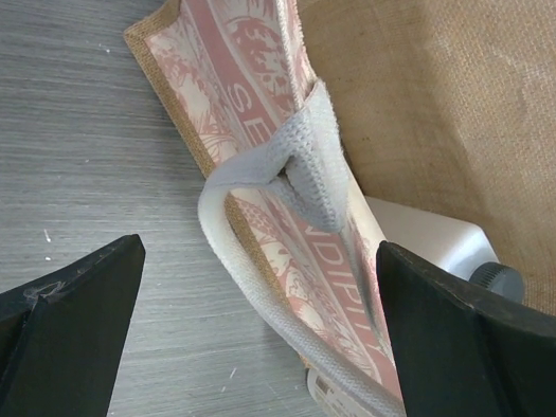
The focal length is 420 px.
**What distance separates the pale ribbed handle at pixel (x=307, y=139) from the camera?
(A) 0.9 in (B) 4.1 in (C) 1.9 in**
B

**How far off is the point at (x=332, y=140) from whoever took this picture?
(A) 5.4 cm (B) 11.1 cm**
B

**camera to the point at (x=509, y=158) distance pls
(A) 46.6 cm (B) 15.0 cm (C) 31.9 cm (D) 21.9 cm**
D

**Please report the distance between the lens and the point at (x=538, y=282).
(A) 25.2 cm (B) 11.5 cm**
A

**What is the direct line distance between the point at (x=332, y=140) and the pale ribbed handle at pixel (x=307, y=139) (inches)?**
0.4 in

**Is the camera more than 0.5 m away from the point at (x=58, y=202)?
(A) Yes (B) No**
B

